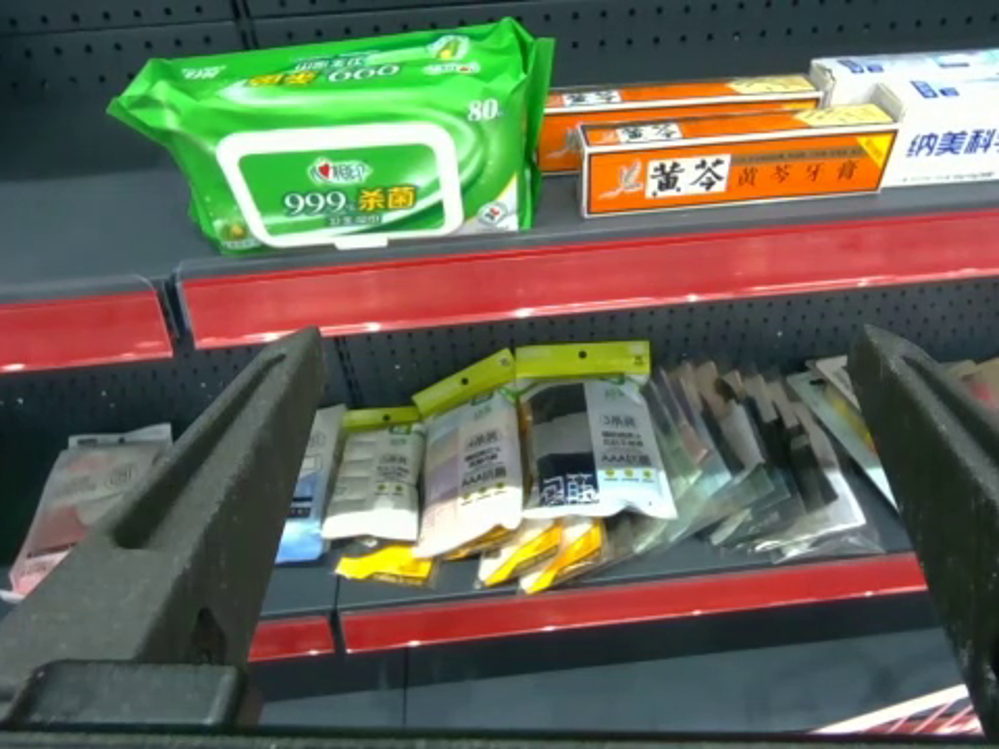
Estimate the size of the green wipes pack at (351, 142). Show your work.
Physical span ≈ 18.6 cm
Edge pixels: (180, 163), (540, 121)
Span in the image = √((540 − 180)² + (163 − 121)²) = 362 px
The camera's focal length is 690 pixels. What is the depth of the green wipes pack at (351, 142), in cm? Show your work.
Distance = focal length × physical span / span in the image = 690 × 18.6 / 362 = 35.5 cm
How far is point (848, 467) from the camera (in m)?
0.766
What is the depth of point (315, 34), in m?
0.576
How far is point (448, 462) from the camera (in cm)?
74.2
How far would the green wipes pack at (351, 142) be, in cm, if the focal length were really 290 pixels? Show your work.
Distance = focal length × physical span / span in the image = 290 × 18.6 / 362 = 14.9 cm
